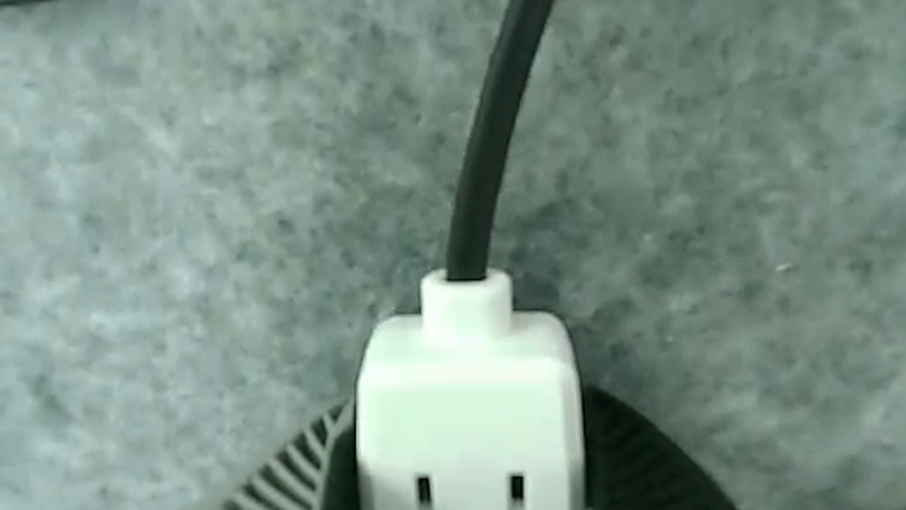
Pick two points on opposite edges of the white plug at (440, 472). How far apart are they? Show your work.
Real span ~ 3.0 cm
Opposite edges: (360, 472), (582, 472)
Apparent span = 582 - 360 = 222 px
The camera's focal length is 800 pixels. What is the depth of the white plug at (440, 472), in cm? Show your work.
Depth = focal length * real span / apparent span = 800 * 3.0 / 222 = 10.8 cm
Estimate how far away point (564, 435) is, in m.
0.107
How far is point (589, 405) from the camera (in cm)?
11.7
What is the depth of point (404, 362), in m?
0.106
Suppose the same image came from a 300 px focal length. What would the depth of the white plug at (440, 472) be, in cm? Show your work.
Depth = focal length * real span / apparent span = 300 * 3.0 / 222 = 4.1 cm
